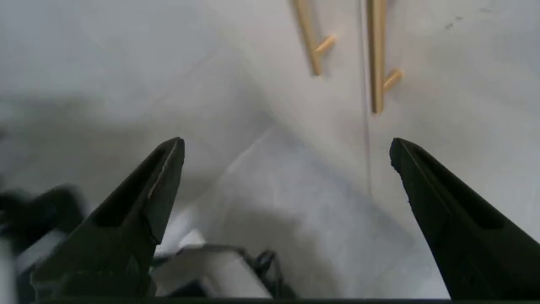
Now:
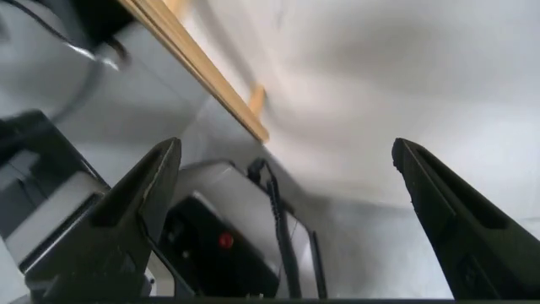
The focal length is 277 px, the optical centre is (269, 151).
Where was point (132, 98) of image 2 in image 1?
hidden
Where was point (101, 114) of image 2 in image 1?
hidden
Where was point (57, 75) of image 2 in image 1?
[117, 138]
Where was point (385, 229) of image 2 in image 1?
out of view
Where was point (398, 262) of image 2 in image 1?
out of view
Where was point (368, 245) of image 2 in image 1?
out of view
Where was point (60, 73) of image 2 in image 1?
[119, 136]
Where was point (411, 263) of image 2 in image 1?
out of view
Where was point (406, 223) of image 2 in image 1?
out of view
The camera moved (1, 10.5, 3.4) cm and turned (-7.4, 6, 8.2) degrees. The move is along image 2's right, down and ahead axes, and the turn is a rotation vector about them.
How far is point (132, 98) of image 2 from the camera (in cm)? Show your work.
In image 1: hidden, so can't triangulate
Depth by eye ~ 73.7 cm
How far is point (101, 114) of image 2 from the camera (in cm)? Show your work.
In image 1: hidden, so can't triangulate
Depth by eye ~ 70.4 cm
